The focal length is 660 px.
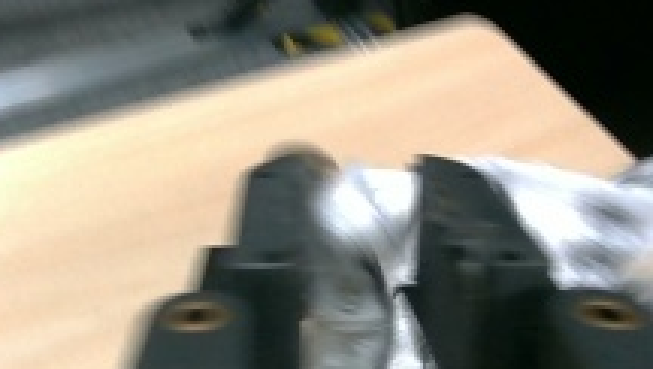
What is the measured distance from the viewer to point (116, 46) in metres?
1.306

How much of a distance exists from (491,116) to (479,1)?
2.907 feet

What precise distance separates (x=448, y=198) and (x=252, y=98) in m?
0.336

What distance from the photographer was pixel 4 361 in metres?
0.283

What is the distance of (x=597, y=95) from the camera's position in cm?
114.4

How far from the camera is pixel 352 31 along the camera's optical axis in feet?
5.028

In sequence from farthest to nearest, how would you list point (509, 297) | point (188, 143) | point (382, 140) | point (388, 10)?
point (388, 10) > point (382, 140) > point (188, 143) > point (509, 297)

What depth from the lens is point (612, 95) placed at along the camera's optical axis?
1120 mm

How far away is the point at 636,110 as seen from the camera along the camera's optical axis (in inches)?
42.96

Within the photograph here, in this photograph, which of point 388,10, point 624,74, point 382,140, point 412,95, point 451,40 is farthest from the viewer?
point 388,10

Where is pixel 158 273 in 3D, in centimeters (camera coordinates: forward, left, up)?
(33.0, 8.5, -4.5)

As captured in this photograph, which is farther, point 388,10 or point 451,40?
point 388,10

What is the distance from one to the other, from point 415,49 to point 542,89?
0.346ft

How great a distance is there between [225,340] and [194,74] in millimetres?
1311

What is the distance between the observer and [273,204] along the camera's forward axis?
0.318ft

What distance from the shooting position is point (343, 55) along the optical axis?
0.475 metres

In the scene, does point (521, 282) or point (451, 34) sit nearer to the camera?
point (521, 282)

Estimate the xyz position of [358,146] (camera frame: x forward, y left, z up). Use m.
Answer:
(0.424, -0.020, 0.025)

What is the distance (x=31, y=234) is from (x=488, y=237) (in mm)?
291

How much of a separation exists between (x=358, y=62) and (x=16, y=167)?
9.59 inches

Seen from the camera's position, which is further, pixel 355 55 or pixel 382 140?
pixel 355 55

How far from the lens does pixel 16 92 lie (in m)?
1.158

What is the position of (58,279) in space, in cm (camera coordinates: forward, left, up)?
(31.3, 12.9, -4.6)
